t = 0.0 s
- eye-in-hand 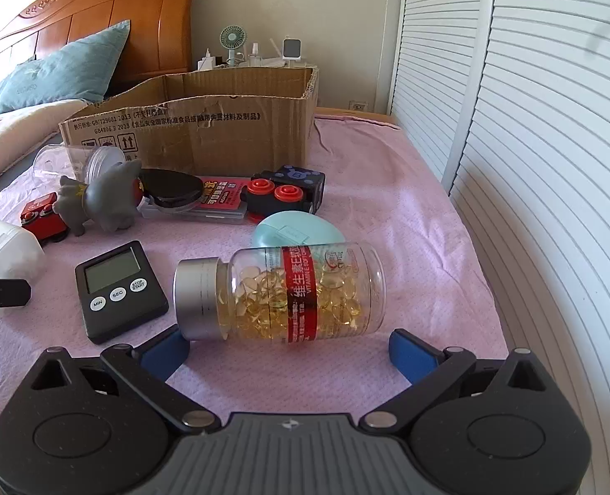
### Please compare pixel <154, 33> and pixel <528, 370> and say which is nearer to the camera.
pixel <528, 370>

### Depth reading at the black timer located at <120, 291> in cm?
15.7

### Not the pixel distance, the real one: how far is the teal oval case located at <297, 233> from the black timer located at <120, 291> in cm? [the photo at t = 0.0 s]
11.2

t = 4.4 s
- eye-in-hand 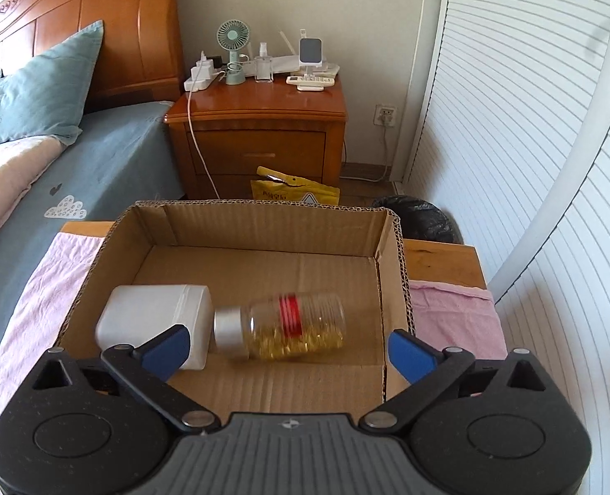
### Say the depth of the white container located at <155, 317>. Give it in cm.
20.3

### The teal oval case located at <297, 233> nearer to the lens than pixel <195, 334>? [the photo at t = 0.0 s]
No.

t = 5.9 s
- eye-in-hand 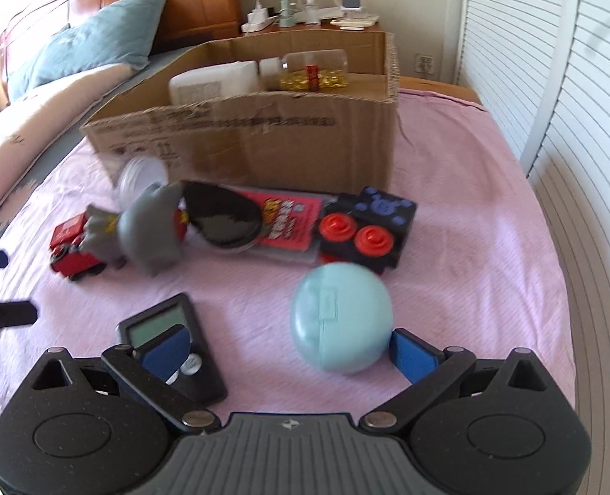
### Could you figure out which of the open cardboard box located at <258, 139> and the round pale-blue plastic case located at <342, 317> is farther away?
open cardboard box

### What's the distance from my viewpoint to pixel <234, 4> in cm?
84.0

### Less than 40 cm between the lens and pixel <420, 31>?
No.

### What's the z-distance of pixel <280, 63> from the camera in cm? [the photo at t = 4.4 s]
86.4

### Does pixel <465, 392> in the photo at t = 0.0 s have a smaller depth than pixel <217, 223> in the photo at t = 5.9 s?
Yes.

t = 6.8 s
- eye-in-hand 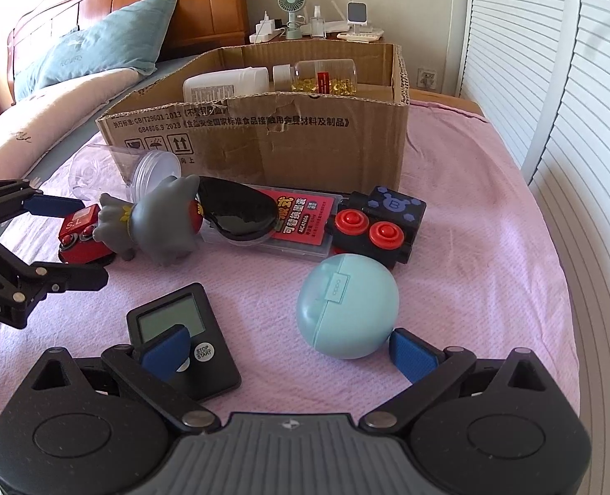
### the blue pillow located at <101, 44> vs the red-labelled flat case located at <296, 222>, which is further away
blue pillow

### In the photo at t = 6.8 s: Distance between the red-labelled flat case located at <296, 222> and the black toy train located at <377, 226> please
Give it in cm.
5.7

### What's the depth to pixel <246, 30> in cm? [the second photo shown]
73.0

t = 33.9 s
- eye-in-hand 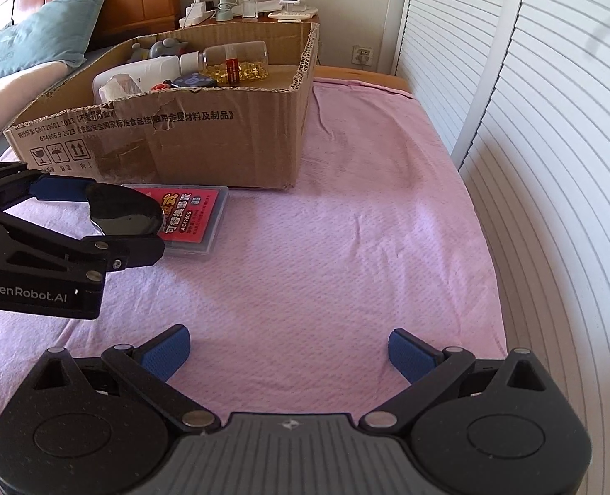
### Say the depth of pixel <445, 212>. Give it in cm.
20.7

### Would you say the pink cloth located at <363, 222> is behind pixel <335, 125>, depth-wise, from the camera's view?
No.

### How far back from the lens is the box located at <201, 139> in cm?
17.5

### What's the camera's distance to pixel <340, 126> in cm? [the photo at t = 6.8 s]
18.2

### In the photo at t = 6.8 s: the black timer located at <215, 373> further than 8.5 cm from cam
Yes.

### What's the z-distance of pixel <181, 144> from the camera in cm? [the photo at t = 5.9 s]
20.4

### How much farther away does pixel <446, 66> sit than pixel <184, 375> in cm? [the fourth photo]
89.6

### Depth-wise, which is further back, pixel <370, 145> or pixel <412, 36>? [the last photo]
pixel <412, 36>

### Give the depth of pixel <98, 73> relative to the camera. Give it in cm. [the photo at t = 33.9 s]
26.1

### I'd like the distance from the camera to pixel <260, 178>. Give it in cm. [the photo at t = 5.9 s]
21.9

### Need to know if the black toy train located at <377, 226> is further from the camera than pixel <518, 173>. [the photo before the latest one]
No.

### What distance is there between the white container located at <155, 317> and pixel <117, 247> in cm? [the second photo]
9.5

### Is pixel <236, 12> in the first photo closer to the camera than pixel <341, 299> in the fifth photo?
No.

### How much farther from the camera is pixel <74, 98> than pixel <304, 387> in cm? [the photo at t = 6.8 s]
46.1

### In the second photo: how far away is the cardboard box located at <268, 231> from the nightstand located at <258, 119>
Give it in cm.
54.0

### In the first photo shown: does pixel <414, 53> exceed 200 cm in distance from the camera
No.

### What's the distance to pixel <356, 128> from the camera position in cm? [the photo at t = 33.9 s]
27.8

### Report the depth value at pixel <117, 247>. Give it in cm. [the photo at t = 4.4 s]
24.9

